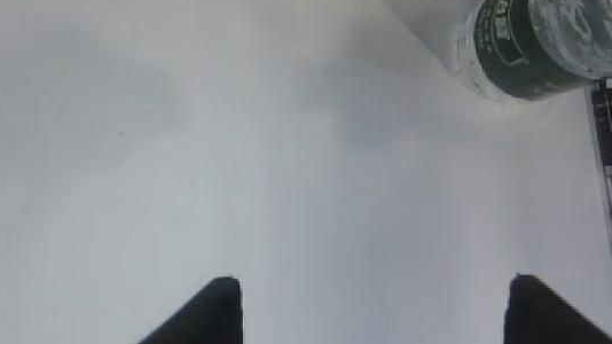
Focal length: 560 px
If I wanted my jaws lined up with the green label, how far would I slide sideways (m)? Right: 0.058 m
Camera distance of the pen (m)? 0.310 m
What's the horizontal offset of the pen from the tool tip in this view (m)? Right: 0.130 m
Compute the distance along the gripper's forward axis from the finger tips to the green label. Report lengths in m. 0.135 m
